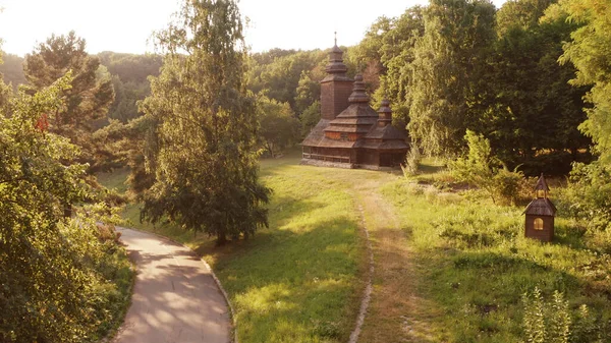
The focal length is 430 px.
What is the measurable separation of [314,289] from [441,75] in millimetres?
22647

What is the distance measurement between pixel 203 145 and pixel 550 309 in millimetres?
18835

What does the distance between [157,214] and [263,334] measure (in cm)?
1225

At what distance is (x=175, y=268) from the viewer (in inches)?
1016

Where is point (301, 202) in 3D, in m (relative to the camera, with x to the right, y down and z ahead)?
(-0.28, 2.43, 34.50)

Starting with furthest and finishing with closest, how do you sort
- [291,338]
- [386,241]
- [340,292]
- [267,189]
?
1. [267,189]
2. [386,241]
3. [340,292]
4. [291,338]

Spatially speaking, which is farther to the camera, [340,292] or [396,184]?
[396,184]

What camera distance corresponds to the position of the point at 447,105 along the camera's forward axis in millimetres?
33469

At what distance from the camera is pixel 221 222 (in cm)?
2478

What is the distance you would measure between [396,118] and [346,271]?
31.1 metres

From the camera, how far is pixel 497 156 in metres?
33.2

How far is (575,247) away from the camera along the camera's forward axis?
1831 cm

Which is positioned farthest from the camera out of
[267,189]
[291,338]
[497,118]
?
[497,118]

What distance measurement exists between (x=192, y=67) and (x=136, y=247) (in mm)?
14204

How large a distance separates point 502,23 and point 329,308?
49.4 metres

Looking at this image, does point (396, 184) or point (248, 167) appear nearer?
point (248, 167)

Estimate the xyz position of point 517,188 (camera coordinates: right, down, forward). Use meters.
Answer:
(12.18, 0.99, 24.92)

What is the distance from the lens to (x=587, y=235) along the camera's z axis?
19141 mm

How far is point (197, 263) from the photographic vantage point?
26781 millimetres

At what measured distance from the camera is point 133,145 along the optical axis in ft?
105

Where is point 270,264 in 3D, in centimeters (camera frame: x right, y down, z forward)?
(-188, 496, 2325)

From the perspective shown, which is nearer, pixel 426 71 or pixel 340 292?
pixel 340 292

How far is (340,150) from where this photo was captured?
156 feet
